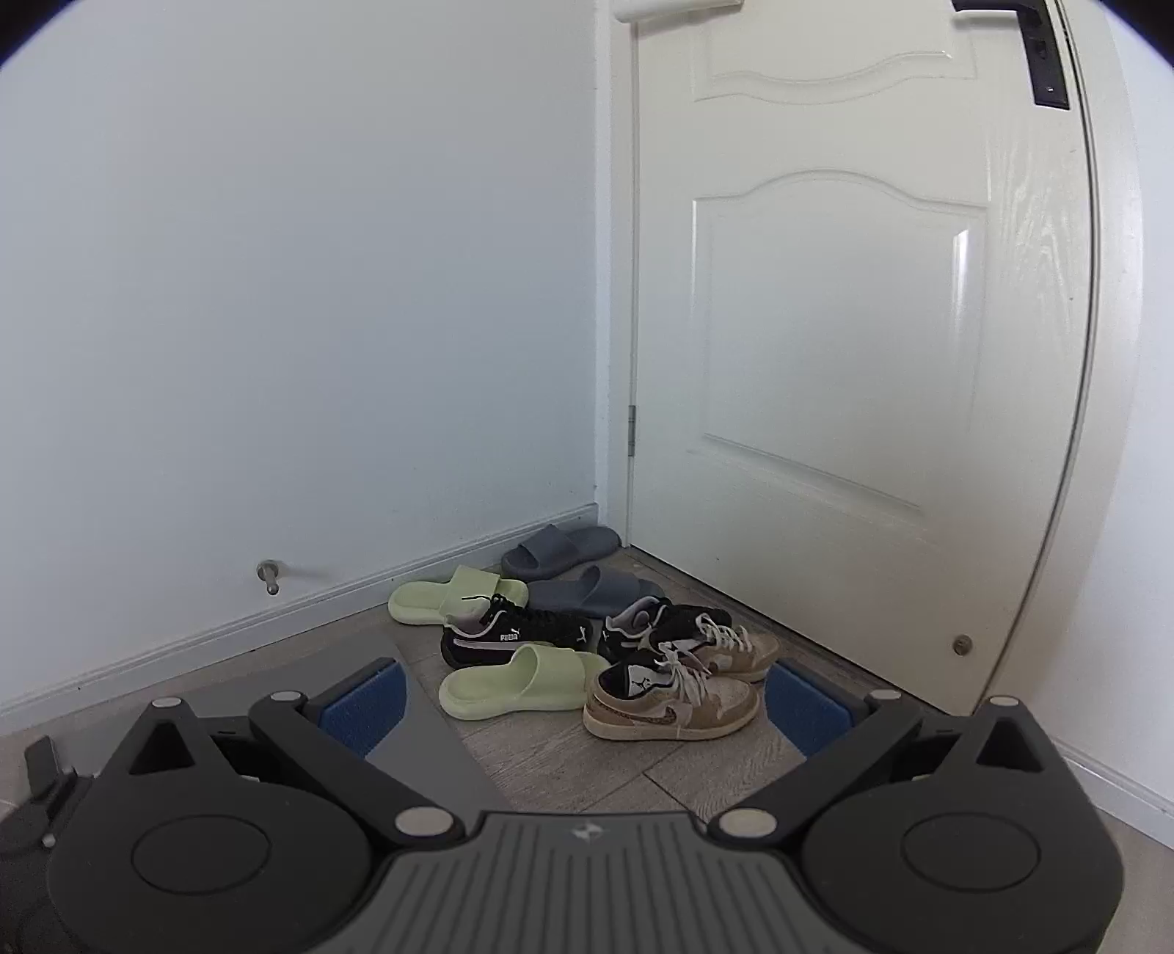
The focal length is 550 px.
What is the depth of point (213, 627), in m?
0.772
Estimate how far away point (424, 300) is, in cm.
83.2
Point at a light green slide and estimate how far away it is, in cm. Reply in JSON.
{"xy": [540, 677], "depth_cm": 73.3}
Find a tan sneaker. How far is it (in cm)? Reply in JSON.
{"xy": [650, 697], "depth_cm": 69.0}
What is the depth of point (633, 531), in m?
1.170
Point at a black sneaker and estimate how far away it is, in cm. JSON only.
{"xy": [475, 641], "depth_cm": 81.9}
